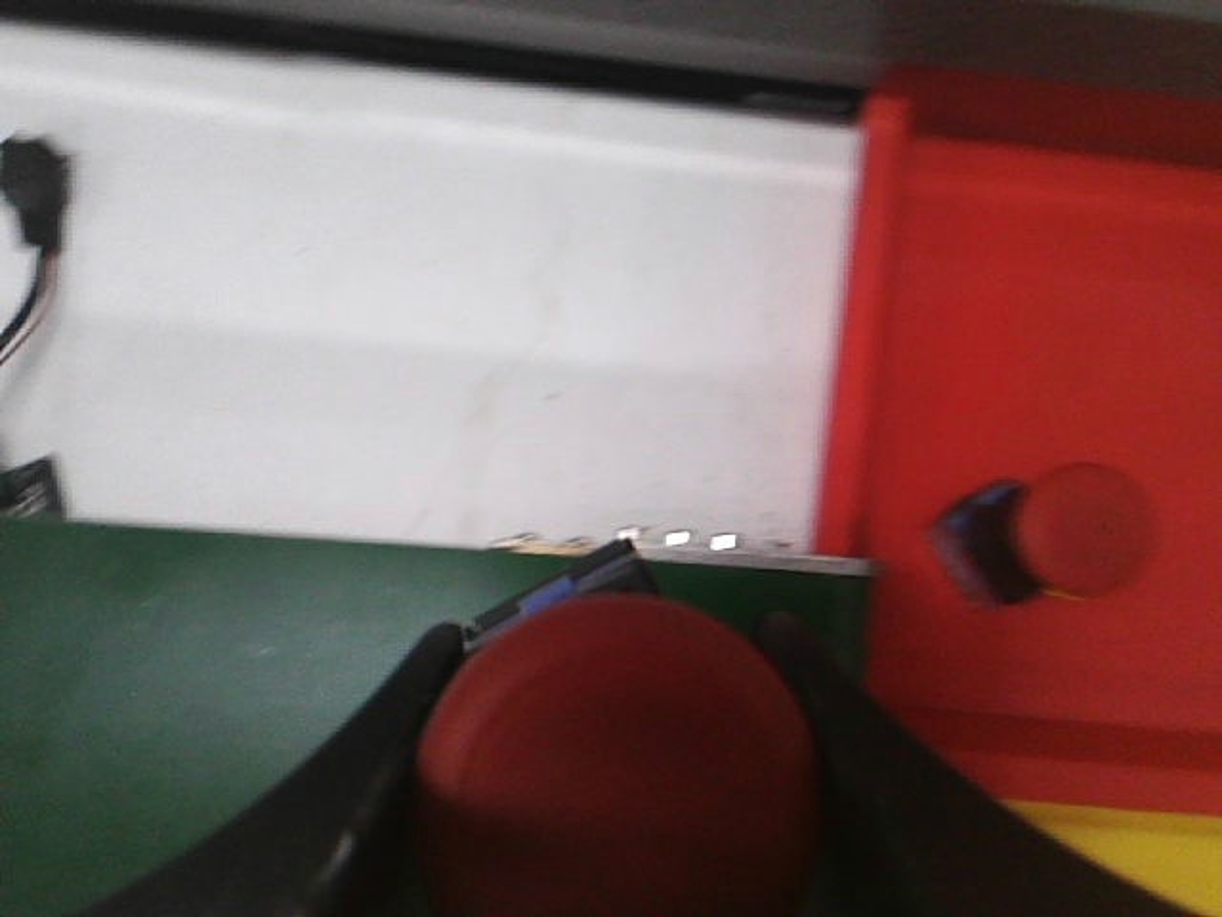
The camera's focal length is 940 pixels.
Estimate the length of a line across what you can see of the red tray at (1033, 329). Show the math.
Real span: about 23.2 cm
Opposite edges: (1019, 81), (1019, 795)
Span in pixels = 795 - 81 = 714 px
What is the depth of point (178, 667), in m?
0.257
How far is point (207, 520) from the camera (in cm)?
32.8
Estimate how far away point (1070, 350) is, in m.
0.349
